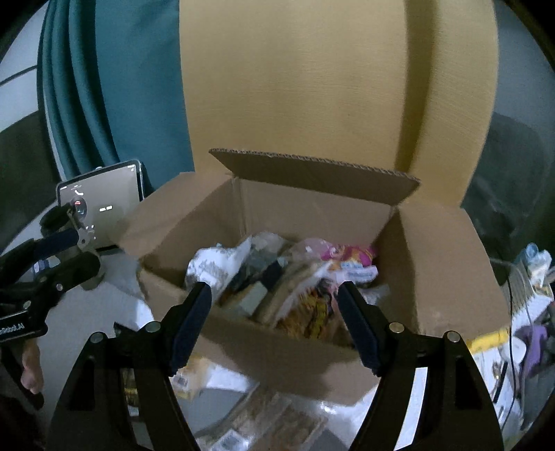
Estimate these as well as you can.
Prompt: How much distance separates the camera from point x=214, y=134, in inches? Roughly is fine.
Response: 12 inches

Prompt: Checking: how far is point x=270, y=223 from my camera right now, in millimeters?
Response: 389 millimeters

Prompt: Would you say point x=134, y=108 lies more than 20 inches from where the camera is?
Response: Nope

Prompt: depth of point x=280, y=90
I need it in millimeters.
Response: 237 millimeters

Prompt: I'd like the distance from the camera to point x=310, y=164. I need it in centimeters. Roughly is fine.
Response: 23 centimeters

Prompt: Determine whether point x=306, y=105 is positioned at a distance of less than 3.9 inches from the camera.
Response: Nope

